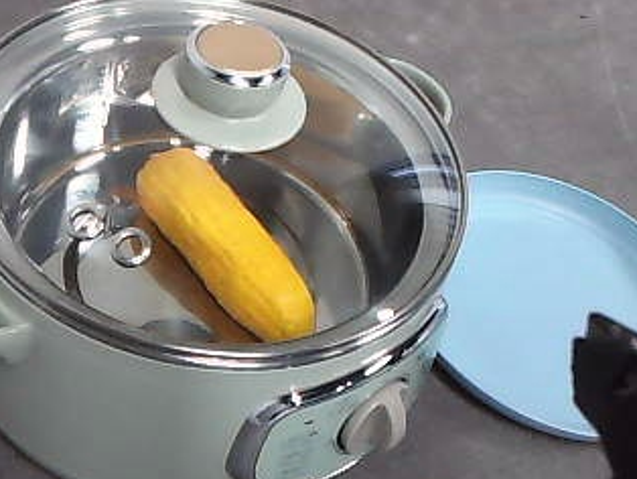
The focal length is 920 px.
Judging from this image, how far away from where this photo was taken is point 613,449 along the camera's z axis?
127mm

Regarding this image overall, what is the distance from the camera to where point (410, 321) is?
38.9cm

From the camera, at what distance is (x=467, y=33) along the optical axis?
784 millimetres

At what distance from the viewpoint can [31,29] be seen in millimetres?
448

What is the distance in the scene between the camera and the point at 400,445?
0.503m

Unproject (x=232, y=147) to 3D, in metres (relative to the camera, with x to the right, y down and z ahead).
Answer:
(-0.036, -0.039, 0.385)

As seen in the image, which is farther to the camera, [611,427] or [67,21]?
[67,21]

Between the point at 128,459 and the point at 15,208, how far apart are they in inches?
5.01

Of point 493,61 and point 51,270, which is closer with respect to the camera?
point 51,270

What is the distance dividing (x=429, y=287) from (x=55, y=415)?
0.166 metres

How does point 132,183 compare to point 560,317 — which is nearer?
point 132,183

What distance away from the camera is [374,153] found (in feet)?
1.613

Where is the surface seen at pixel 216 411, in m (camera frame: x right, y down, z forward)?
(-0.040, 0.067, 0.365)

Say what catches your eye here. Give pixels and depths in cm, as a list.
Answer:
- corn (222,242): 46.3 cm
- pale-green knob (238,61): 37.9 cm

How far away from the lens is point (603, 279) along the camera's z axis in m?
0.611

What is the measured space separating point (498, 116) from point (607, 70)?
0.139 meters

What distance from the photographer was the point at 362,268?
51.1 cm
